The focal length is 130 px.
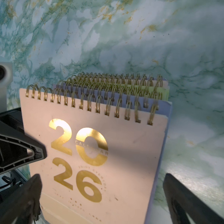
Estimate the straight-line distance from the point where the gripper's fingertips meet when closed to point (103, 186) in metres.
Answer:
0.04

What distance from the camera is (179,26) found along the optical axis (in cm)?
15.6

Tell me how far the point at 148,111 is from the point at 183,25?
0.12 m

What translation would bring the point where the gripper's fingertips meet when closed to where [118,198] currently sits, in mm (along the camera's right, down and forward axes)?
(16, 29, 28)

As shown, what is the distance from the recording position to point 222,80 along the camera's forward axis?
141 mm

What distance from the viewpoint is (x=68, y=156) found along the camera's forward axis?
0.13 meters

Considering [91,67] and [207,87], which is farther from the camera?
[91,67]

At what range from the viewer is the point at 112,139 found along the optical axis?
0.11 m

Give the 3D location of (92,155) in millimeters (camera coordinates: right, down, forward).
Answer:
(-20, 40, 121)

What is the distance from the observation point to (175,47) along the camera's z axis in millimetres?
159

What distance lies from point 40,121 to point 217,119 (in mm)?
189

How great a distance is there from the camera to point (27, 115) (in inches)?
5.29

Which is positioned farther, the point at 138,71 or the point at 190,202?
the point at 138,71

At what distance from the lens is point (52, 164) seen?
145 millimetres

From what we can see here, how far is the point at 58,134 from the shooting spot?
0.422 ft

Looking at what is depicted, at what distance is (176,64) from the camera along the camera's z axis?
159 millimetres

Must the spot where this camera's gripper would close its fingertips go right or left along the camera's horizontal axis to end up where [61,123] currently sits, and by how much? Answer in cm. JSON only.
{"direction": "left", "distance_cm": 4.2}

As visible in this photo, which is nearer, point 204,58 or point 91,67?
point 204,58

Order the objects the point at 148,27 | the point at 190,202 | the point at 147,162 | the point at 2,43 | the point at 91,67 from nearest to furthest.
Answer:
1. the point at 190,202
2. the point at 147,162
3. the point at 148,27
4. the point at 91,67
5. the point at 2,43

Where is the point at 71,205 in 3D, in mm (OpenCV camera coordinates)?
(-52, 111, 156)

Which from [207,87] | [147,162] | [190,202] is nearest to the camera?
[190,202]

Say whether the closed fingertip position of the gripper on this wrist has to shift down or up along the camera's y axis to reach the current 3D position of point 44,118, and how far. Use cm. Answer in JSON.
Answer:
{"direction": "up", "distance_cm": 4.3}

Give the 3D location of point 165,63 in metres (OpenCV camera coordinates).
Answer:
(0.066, -0.056, 0.165)

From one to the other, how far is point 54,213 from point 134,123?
0.18 meters

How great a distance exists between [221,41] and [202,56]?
1.8cm

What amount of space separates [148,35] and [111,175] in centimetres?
16.8

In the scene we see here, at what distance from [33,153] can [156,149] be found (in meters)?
0.14
